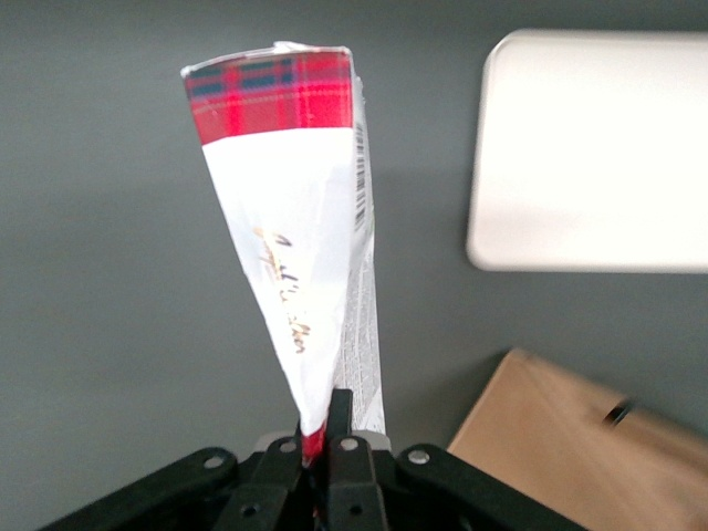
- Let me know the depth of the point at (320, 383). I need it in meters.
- 0.124 m
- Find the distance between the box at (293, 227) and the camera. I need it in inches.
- 4.6 in
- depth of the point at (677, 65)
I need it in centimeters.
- 48.2 cm
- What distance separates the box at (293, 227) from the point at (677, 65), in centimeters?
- 57.1 cm
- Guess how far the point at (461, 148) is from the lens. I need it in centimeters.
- 50.5 cm
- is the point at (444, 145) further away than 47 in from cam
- no
